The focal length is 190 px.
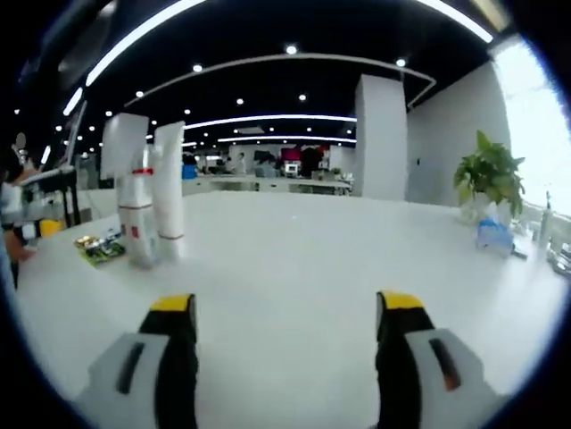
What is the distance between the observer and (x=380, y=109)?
2.072 meters

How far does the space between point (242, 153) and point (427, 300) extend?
214.60 inches

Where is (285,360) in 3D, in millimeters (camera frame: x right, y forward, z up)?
(0, 101, -103)

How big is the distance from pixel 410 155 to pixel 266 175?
9.067 feet

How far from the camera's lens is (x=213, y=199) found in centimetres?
81.7

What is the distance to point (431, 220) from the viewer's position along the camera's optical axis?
1.766 feet

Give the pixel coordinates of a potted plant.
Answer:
[487, 183]

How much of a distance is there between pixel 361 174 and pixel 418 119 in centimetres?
169.2

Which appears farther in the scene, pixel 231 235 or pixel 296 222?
pixel 296 222

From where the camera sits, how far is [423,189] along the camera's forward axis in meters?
2.359

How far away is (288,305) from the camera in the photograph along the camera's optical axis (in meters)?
0.166

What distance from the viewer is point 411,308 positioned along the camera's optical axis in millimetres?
73

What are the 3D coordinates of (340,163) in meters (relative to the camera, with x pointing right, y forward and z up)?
(1.551, 5.074, 1.437)

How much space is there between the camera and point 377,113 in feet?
6.886

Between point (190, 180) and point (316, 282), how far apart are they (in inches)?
115.10

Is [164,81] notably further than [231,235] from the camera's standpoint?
Yes

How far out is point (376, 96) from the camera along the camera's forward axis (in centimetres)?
203.9

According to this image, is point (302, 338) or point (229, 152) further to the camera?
point (229, 152)
